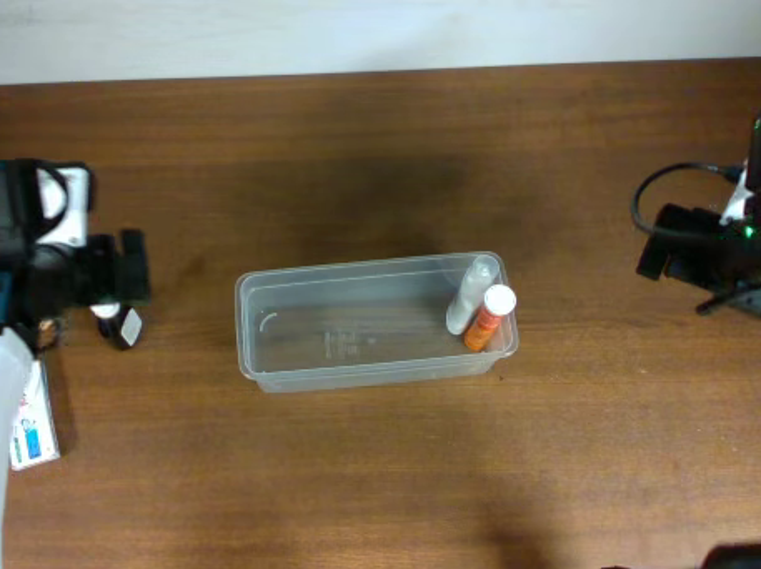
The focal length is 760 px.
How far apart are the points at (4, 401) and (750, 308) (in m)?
0.590
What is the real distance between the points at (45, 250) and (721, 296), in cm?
57.6
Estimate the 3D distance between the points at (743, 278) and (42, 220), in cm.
55.3
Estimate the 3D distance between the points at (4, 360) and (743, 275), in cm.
55.1
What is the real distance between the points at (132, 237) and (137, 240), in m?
0.005
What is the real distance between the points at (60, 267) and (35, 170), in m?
0.081
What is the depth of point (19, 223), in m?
0.568
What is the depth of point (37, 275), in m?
0.532
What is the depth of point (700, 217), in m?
0.658
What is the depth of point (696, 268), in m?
0.652
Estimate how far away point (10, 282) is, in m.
0.501
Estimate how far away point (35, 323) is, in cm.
53.7
